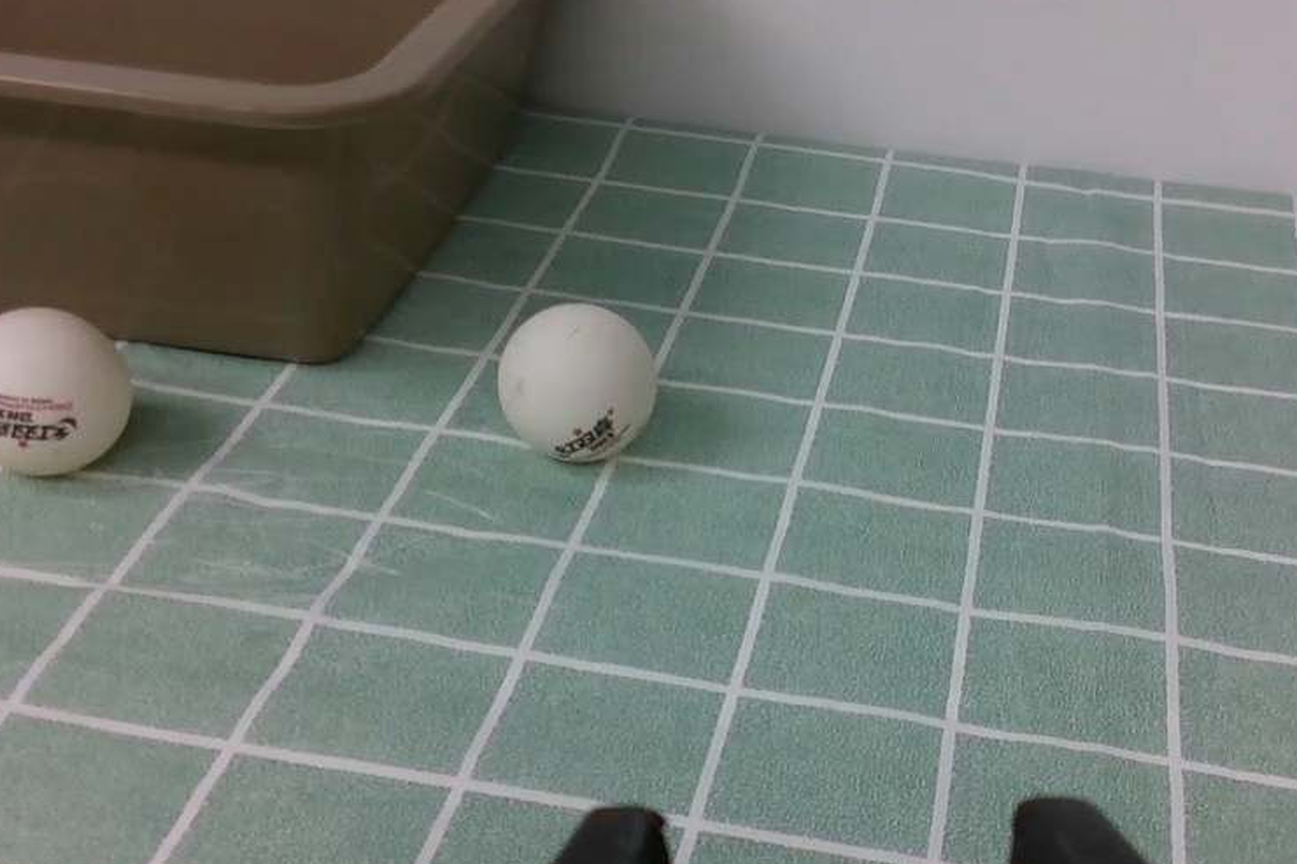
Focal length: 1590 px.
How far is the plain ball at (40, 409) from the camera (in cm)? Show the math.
Actual span ≈ 3.9 cm
Edge pixels: (40, 309), (40, 474)
Span in pixels = 474 - 309 = 165 px
Distance from the camera = focal length · actual span / span in pixels = 1590 · 3.9 / 165 = 37.6 cm
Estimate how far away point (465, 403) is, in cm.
43.2
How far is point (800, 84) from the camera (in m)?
0.578
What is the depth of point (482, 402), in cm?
43.4
